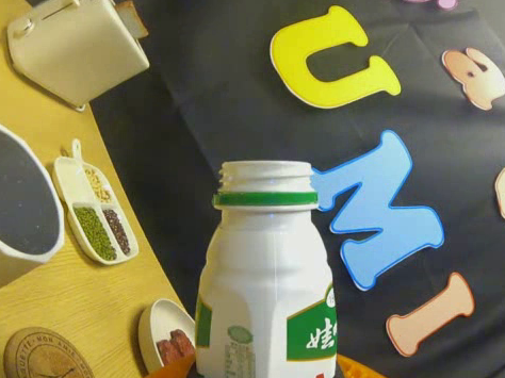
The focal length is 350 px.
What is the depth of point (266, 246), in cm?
10.5
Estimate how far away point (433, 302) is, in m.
0.726
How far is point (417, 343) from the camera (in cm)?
73.1
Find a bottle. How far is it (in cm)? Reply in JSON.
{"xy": [265, 292], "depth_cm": 10.3}
